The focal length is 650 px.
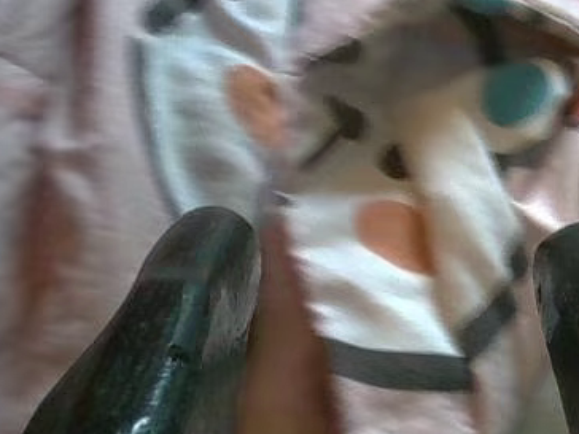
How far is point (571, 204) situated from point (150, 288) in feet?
0.632

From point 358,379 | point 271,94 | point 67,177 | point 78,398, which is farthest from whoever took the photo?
point 271,94

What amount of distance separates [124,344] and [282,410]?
13.0 centimetres

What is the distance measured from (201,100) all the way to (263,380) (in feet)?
0.331

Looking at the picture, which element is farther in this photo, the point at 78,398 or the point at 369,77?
the point at 369,77

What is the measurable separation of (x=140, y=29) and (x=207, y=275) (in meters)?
0.182

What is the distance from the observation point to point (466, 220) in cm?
21.0

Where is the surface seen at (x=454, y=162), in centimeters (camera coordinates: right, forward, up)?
(5.8, 22.3, 1.9)

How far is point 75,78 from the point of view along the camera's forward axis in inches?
8.88

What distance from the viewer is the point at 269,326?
204 mm

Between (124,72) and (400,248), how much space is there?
112 mm

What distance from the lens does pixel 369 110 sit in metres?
0.234

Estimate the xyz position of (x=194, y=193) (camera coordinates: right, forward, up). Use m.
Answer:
(-0.031, 0.215, 0.008)

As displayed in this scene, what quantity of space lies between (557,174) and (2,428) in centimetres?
19.8

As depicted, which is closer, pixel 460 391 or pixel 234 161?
pixel 460 391

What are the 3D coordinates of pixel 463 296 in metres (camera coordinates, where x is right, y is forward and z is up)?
(0.054, 0.196, -0.025)

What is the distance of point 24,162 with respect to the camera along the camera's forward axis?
0.691 feet

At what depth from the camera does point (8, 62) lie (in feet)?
0.754

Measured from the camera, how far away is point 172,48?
0.240 m

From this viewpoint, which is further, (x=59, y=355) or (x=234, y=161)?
(x=234, y=161)

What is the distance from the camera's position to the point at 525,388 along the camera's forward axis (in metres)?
0.200

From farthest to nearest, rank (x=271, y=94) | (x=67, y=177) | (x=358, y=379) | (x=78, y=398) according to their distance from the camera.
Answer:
(x=271, y=94)
(x=67, y=177)
(x=358, y=379)
(x=78, y=398)

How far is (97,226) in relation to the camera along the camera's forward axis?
201mm
